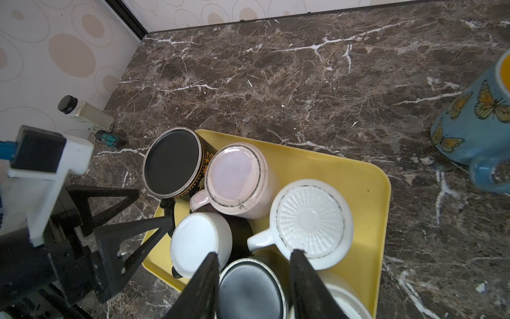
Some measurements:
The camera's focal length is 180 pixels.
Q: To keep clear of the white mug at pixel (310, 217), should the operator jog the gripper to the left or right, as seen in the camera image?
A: Left.
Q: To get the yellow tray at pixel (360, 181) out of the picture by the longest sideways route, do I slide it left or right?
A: Left.
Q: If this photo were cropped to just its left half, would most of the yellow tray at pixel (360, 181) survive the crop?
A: No.
